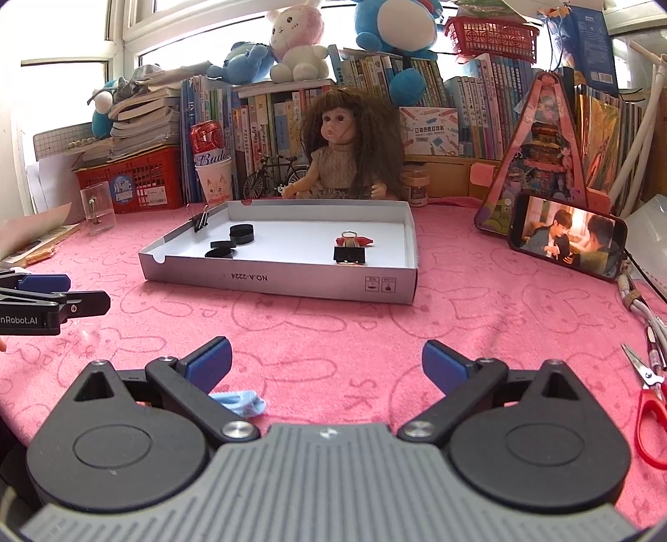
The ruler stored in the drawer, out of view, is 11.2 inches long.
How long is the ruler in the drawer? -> 11.2 inches
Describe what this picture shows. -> A robot gripper reaches over a pink cloth-covered table towards a shallow white-lined box holding small items, with a doll, books and stuffed toys behind it.
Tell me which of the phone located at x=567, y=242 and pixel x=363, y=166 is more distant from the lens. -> Pixel x=363, y=166
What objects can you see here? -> There are a long-haired doll, a shallow box with clips and black round pieces, books, stuffed toys, baskets, a phone, red-handled scissors and parts of robot grippers.
